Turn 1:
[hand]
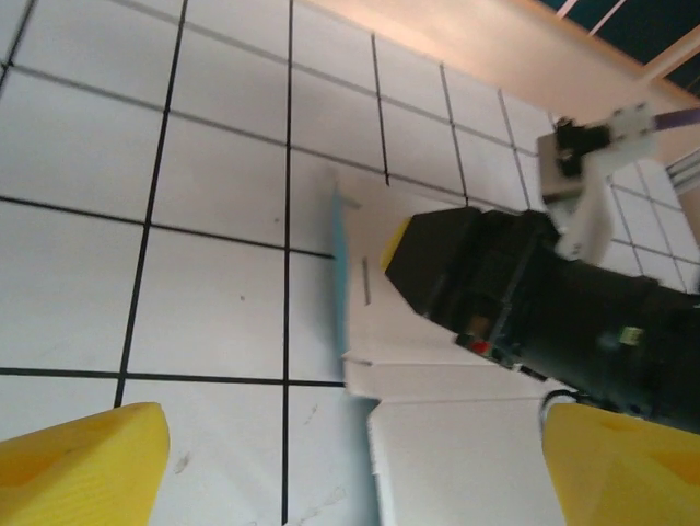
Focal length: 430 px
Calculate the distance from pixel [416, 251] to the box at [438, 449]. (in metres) Best guess: 0.184 meters.
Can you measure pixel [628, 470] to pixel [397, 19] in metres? Just about 0.521 meters.
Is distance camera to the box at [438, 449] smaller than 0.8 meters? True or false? True.
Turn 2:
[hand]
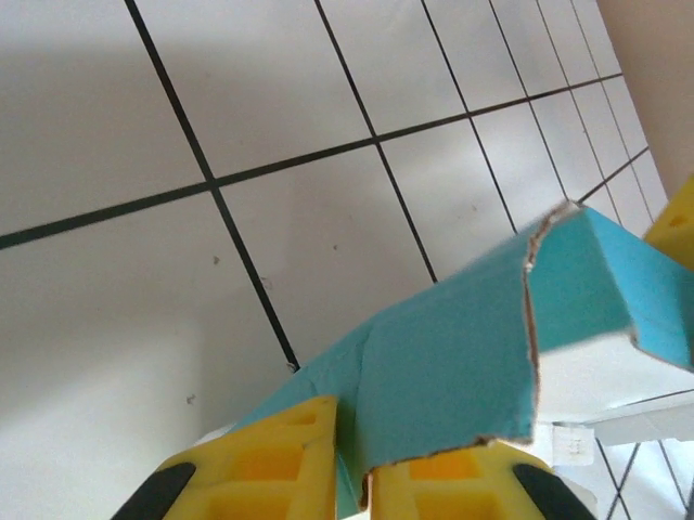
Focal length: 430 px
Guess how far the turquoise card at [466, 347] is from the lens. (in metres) I'd estimate 0.060 meters.
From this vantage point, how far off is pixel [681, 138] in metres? I'd say 0.553 meters.
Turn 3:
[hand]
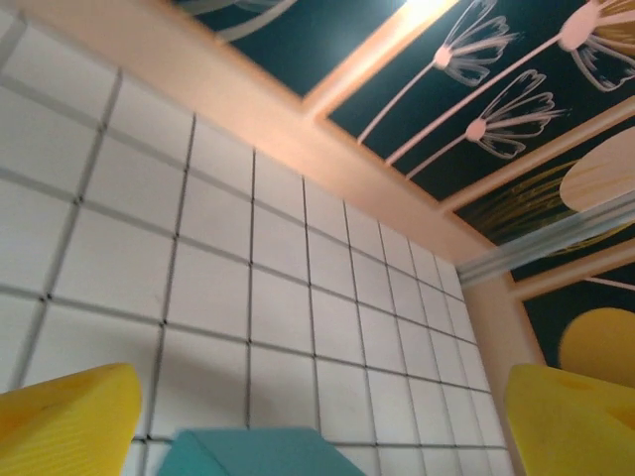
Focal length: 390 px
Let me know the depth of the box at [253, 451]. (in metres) Estimated at 0.250 meters.
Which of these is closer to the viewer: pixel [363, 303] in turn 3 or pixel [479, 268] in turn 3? Pixel [363, 303] in turn 3 is the nearer one.
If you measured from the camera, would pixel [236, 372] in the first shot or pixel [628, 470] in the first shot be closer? Should be pixel [628, 470] in the first shot.
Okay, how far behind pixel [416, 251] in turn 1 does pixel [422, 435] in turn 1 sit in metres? 0.106 meters behind.
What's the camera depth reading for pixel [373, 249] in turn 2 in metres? Somewhere near 0.214 meters.
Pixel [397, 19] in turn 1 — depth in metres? It's 0.486 meters away.
